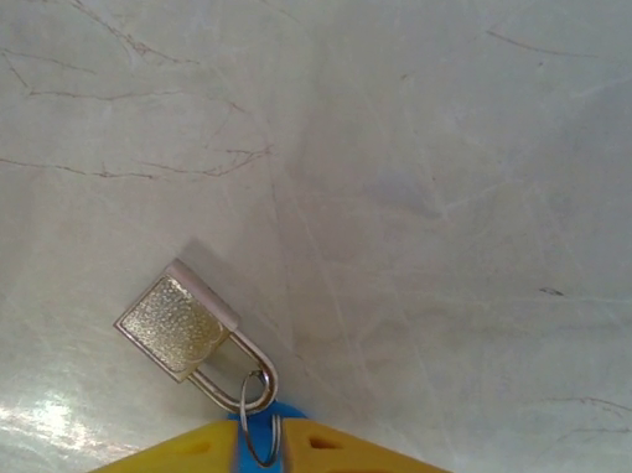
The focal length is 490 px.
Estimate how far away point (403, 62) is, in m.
0.085
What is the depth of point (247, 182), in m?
0.091
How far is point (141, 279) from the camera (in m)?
0.096
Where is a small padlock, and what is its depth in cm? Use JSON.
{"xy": [179, 321], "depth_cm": 9.5}
